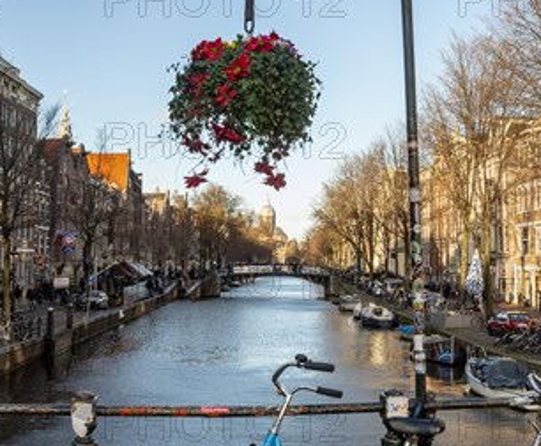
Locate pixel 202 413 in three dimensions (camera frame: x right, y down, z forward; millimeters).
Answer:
(-363, 1014, 4963)

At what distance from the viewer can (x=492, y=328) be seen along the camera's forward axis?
41391 millimetres

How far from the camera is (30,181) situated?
48.2 metres

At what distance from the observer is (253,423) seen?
24.6 m

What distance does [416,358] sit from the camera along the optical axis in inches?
239

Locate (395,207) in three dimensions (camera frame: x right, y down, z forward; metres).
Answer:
(9.42, -1.11, 70.97)

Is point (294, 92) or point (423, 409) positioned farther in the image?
point (294, 92)

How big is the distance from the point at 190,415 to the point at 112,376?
3214 centimetres

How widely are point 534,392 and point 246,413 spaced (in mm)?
1671

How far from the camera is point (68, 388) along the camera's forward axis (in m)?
32.5

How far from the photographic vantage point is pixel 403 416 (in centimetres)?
503

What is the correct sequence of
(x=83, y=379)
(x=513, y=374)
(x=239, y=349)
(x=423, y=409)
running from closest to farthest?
(x=423, y=409), (x=513, y=374), (x=83, y=379), (x=239, y=349)

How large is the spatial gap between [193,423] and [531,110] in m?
15.3

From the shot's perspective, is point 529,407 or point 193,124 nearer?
point 529,407

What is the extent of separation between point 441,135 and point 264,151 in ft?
144

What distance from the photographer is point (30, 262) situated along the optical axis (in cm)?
7959

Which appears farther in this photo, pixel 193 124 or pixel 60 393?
pixel 60 393

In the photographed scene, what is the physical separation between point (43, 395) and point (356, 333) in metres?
31.3

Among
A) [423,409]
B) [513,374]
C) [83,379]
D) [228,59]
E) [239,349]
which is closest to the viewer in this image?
[423,409]

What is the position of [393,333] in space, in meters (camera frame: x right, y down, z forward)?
(7.86, 7.08, 59.71)

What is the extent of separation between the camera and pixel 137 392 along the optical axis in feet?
106

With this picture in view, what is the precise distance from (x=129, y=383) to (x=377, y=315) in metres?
30.2

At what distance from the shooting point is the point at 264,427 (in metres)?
24.3
